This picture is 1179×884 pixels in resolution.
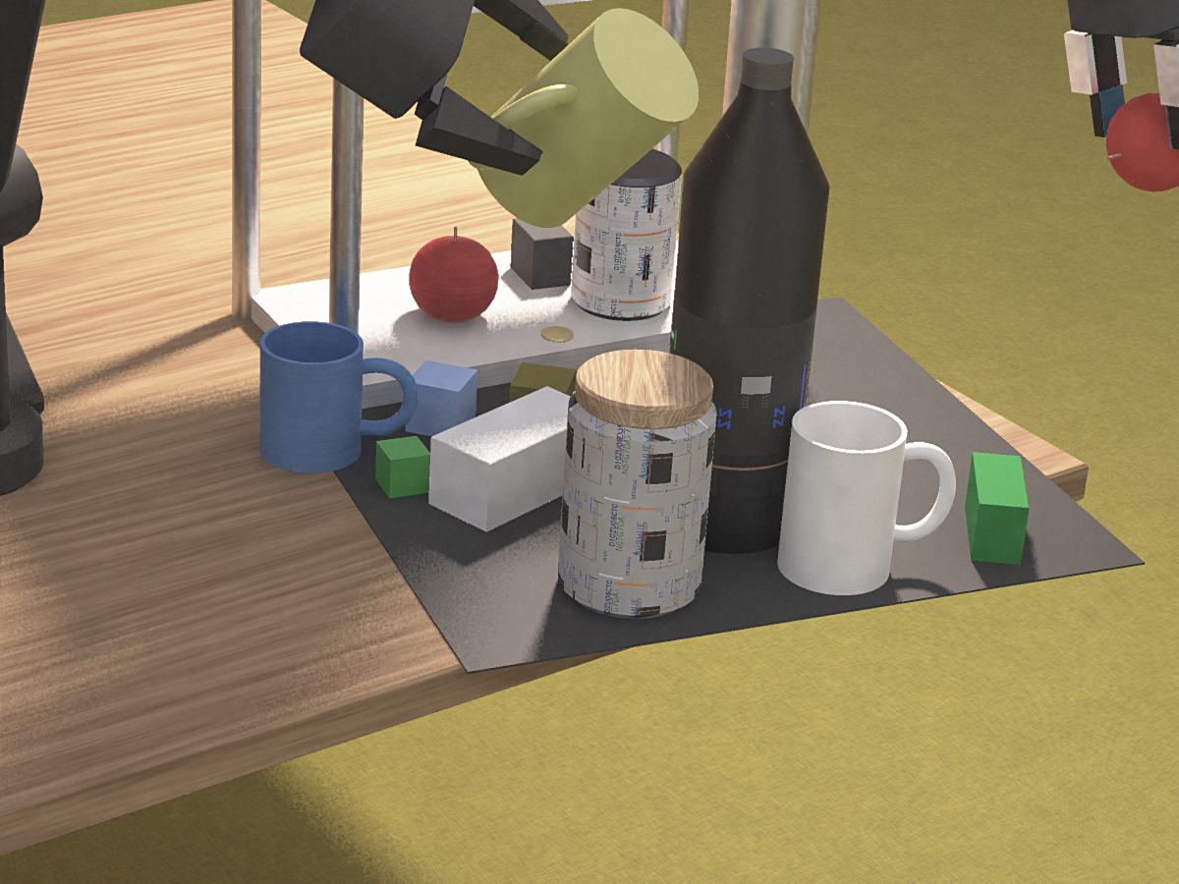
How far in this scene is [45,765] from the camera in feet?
4.706

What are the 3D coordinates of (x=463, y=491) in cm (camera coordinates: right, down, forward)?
(-7.9, 3.1, 169.0)

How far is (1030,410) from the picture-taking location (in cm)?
345.1

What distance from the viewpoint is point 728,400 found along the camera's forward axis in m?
1.635

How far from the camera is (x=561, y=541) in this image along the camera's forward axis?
161.4 centimetres

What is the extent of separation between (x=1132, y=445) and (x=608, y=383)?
1.934 metres

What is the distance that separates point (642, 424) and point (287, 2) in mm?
3346

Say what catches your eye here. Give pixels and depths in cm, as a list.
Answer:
- block (501, 461): 167.4 cm
- mug (320, 397): 172.1 cm

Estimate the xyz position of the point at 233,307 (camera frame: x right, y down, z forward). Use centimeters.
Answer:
(-25.8, -9.7, 195.2)

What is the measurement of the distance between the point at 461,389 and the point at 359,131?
185 millimetres

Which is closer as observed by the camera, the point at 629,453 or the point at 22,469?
the point at 629,453

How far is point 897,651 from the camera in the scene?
114.01 inches

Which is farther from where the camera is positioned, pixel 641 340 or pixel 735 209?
pixel 641 340

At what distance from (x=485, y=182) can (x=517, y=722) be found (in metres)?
1.358

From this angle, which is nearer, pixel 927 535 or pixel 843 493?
pixel 843 493

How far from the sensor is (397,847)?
252.5cm

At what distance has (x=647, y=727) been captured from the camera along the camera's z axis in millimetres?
2734

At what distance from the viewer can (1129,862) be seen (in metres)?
2.573
